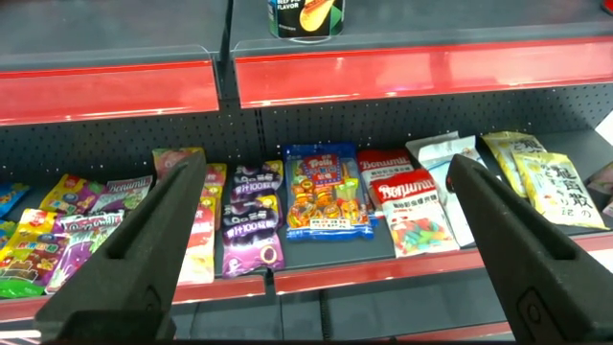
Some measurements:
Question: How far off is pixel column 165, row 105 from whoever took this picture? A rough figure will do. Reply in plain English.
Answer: Estimated at 0.26 m.

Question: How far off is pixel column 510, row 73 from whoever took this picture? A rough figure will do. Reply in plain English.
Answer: Its depth is about 0.28 m.

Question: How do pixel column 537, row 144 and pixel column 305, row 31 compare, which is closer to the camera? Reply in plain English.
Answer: Pixel column 305, row 31, it seems.

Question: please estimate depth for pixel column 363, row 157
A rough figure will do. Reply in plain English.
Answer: Roughly 0.75 m.

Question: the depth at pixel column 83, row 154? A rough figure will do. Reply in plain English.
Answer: About 0.70 m from the camera.

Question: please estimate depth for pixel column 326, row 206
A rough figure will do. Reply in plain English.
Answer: Approximately 0.62 m.

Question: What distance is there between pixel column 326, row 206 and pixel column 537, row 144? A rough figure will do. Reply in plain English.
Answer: roughly 0.57 m

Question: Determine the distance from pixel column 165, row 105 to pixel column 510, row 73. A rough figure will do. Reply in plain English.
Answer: ~0.30 m

